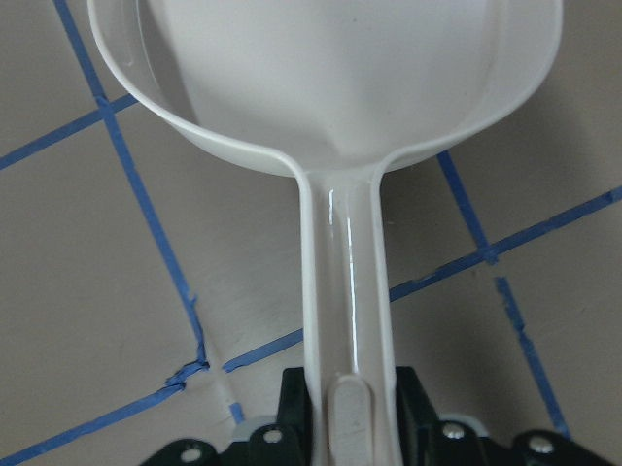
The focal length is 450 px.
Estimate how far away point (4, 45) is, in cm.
38.4
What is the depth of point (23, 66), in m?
0.383
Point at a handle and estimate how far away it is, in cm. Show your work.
Pixel: (348, 342)
Edge pixels: (304, 322), (388, 316)
Size in pixels = √((388 - 304)² + (322 - 316)²) = 84 px
Real size ≈ 2.8 cm
Distance = focal length × real size / size in pixels = 450 × 2.8 / 84 = 15.0 cm
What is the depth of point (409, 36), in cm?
23.4
